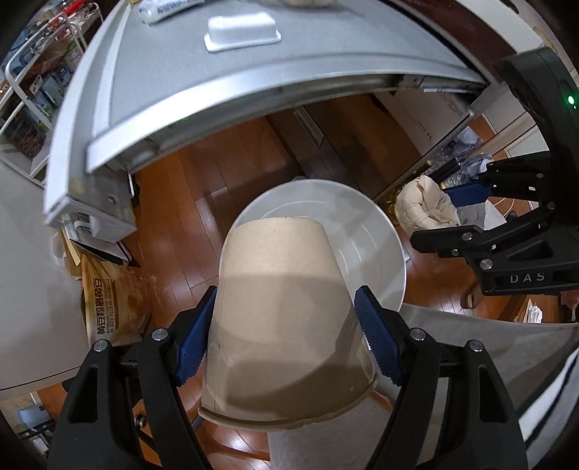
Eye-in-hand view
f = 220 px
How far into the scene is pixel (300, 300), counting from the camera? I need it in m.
0.085 m
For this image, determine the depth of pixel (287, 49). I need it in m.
0.100 m
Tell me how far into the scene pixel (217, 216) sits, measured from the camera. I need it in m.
0.807 m
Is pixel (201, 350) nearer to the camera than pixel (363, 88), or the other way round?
Pixel (201, 350)
